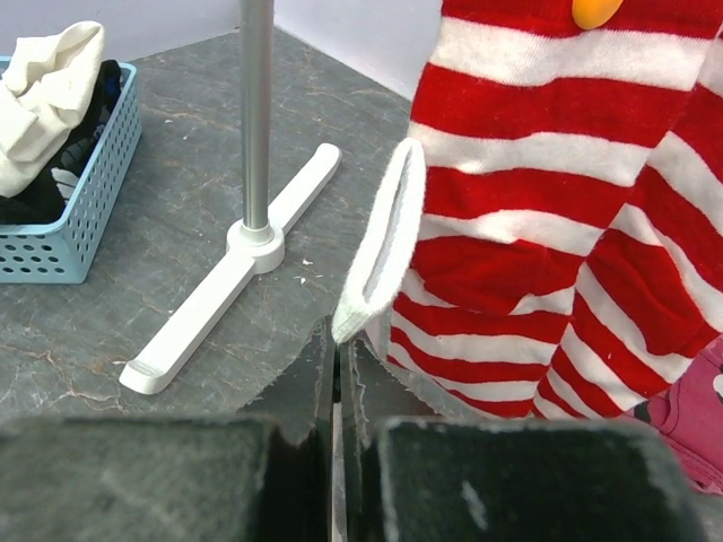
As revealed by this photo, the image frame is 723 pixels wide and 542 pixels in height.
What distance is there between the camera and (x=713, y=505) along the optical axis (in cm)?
38.3

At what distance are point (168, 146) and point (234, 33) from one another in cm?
35.6

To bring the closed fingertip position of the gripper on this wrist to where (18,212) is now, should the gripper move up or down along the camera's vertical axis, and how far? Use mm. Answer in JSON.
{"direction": "up", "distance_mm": 64}

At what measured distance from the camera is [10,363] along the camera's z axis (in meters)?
0.390

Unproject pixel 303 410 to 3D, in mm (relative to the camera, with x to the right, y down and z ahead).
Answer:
(-10, 23, 79)

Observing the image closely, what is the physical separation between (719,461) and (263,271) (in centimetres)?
40.9

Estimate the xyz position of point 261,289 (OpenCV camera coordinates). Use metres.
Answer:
(-0.098, 0.018, 0.475)

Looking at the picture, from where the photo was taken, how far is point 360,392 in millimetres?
88

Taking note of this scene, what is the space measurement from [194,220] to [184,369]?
0.613ft

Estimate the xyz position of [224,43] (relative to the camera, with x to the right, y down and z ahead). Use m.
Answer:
(-0.234, -0.387, 0.821)

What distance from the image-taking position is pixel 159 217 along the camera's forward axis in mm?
525

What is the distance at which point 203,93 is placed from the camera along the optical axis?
2.316 ft

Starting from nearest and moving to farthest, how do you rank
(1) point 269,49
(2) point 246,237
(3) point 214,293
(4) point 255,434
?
(4) point 255,434 < (1) point 269,49 < (3) point 214,293 < (2) point 246,237

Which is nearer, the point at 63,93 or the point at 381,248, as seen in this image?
the point at 381,248

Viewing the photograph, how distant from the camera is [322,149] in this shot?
601mm

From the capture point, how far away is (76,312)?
430 mm

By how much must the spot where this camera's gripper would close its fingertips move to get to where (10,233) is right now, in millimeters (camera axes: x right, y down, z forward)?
(-272, -47, 227)

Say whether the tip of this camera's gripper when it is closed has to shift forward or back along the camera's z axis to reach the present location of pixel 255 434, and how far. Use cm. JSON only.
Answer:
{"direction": "back", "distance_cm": 11.6}

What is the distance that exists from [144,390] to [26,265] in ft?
0.560

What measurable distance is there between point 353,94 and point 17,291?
526mm

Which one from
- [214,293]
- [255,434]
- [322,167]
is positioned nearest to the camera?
[255,434]

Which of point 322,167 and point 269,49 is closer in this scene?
point 269,49

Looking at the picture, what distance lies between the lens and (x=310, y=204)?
1.860ft

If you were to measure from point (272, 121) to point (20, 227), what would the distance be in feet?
1.223

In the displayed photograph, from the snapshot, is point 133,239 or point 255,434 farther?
point 133,239

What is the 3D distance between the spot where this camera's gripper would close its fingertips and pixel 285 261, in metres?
0.361

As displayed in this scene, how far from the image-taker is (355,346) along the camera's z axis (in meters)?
0.115
